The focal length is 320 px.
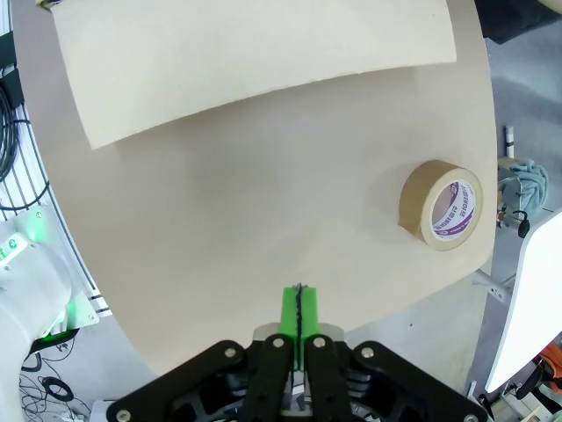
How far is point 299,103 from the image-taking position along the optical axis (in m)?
0.32

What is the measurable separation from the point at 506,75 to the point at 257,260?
1.86 m

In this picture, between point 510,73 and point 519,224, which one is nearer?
point 519,224

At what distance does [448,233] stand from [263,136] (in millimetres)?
276

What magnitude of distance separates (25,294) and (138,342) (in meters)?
0.19

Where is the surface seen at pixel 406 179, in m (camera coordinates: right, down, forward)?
(0.162, -0.051, 0.383)

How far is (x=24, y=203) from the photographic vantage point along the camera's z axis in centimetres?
40.6

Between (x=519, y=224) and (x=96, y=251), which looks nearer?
(x=96, y=251)

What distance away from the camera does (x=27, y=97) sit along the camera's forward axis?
0.811ft

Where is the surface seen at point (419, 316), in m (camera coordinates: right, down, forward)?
(0.863, 0.604, 1.763)

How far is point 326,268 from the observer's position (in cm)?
40.0

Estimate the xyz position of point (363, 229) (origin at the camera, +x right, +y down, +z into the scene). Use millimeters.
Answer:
(107, 14, 393)

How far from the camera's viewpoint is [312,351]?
0.322 feet

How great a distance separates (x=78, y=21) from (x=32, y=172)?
0.36 metres

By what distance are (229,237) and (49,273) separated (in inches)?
13.26

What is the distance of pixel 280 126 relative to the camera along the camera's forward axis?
0.33 m

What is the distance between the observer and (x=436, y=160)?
1.242ft

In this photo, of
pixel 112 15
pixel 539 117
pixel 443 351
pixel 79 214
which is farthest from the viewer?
pixel 443 351

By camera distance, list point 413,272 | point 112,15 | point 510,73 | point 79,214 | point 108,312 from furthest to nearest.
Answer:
point 510,73 > point 108,312 > point 413,272 > point 79,214 > point 112,15

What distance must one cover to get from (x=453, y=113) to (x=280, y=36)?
0.939 feet

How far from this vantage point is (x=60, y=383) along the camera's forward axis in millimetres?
1331

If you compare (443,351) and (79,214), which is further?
(443,351)

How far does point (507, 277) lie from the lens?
189.1 cm
